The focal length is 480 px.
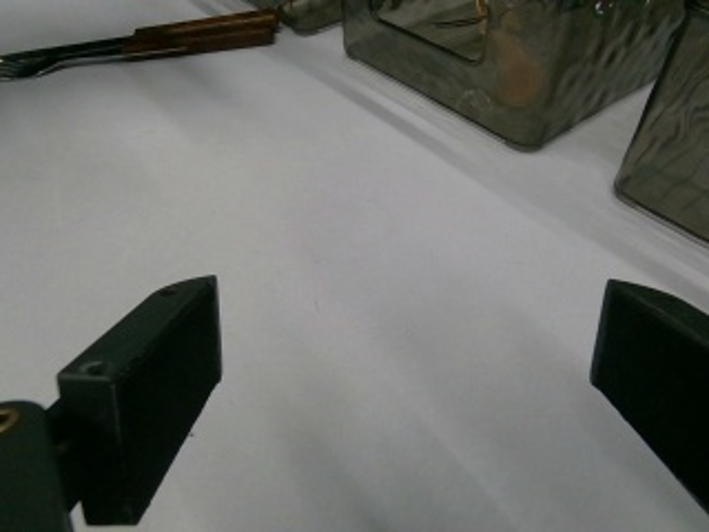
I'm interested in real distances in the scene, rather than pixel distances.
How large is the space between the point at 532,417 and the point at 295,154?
0.529 feet

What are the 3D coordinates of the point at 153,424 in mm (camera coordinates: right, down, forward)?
(-30, 24, 73)

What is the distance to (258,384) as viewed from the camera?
6.08 inches

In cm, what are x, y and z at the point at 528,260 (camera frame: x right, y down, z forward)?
(6.7, -0.2, 18.4)

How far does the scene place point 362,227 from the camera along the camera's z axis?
201mm

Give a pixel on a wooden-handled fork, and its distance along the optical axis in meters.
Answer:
(98, 45), 0.320 meters

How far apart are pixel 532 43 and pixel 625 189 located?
0.073 metres

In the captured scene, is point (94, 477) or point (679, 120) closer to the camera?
point (94, 477)

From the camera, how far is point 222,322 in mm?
172

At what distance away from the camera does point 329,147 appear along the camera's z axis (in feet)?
0.789

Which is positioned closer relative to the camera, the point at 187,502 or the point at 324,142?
the point at 187,502

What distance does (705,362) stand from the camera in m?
0.068

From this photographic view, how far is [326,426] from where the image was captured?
0.144 m

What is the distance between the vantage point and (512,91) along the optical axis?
0.711 ft

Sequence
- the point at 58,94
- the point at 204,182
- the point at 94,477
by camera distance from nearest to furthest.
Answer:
the point at 94,477 < the point at 204,182 < the point at 58,94

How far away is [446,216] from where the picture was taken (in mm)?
203
